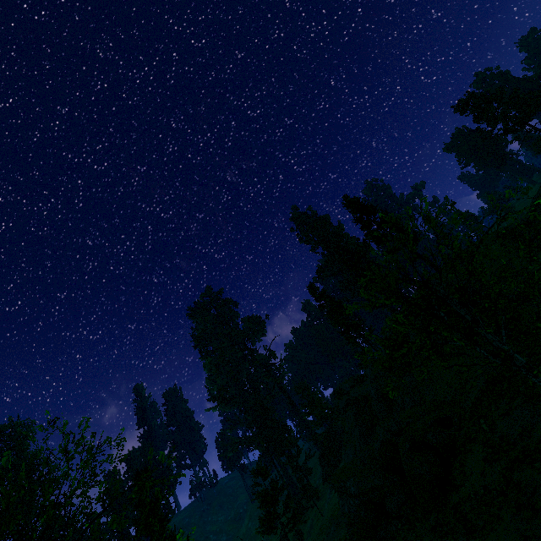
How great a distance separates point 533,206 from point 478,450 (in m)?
19.8

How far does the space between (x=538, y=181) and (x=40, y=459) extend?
138445 millimetres

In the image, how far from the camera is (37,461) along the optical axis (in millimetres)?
64562

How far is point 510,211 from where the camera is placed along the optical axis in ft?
197

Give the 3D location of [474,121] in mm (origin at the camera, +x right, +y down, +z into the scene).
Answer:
(36131, -26406, 47875)

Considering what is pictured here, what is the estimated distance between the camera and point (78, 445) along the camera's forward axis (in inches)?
535

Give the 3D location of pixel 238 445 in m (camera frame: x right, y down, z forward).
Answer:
(-8.40, 46.26, 71.69)

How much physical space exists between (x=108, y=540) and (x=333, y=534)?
72.3 meters

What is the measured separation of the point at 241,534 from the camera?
79500 millimetres

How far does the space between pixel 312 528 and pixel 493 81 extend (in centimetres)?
11794

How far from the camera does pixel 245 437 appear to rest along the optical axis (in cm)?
7375

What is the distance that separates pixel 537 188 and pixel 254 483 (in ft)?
271

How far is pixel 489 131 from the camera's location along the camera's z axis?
46.0 metres

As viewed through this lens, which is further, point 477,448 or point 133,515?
point 133,515

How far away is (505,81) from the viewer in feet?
246

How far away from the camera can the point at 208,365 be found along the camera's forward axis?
230 ft

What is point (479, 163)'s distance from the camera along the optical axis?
73.9 meters

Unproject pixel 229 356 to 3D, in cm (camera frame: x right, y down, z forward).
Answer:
(-1047, 2191, 6906)

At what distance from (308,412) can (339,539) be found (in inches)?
1229
